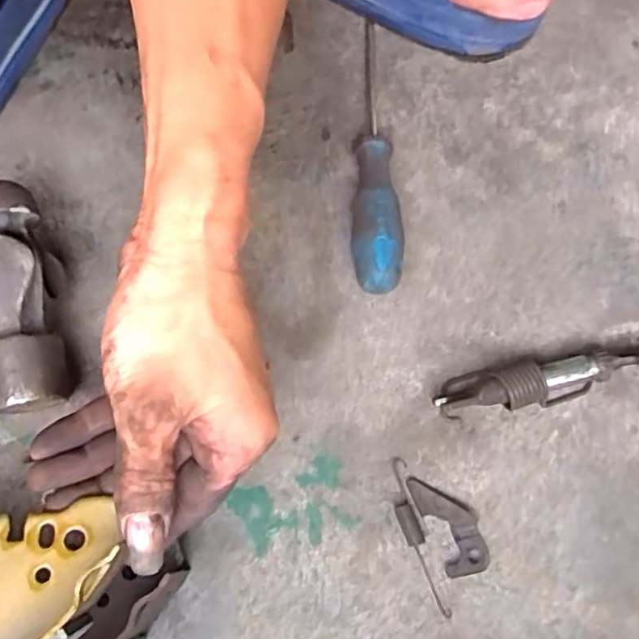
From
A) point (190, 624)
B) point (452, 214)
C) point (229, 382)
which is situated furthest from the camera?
point (452, 214)

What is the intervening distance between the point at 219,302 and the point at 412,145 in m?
0.21

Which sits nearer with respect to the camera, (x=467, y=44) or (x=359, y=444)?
(x=359, y=444)

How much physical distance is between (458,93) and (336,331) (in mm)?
182

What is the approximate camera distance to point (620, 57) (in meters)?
0.42

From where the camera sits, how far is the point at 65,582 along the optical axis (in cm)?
25.2

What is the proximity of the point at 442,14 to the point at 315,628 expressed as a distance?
363mm

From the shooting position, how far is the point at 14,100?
412 mm

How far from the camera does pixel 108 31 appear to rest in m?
0.43

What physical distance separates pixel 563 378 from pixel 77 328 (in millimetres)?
263

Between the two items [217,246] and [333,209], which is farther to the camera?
[333,209]

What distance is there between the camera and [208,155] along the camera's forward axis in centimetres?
24.8

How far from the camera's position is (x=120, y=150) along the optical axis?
395 millimetres

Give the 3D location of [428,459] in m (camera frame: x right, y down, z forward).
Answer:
(0.057, 0.073, 0.330)

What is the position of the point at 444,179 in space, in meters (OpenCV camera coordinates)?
(0.077, -0.086, 0.389)

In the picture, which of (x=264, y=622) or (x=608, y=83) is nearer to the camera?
(x=264, y=622)

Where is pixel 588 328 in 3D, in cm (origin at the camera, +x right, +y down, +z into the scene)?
(15.1, 0.5, 35.3)

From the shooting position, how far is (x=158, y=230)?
0.25 m

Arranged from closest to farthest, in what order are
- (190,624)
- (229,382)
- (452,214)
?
(229,382) < (190,624) < (452,214)

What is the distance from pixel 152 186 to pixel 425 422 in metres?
0.18

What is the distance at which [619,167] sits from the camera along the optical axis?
39.0 cm

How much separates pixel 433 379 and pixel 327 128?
17.4 cm

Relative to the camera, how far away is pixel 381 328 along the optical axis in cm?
35.5
